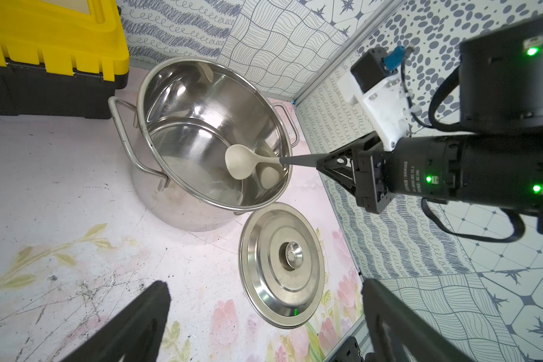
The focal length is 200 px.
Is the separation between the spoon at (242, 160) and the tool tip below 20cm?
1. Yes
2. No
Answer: 2
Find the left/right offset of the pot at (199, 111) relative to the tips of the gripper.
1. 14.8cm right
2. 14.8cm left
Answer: 2
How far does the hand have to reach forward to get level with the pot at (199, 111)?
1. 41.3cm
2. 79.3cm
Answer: 1
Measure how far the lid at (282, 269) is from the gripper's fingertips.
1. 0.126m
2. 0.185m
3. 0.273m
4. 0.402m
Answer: 4
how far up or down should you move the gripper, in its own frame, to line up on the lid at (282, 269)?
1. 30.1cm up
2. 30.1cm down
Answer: 2
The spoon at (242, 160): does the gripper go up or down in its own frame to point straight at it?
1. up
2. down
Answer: 2
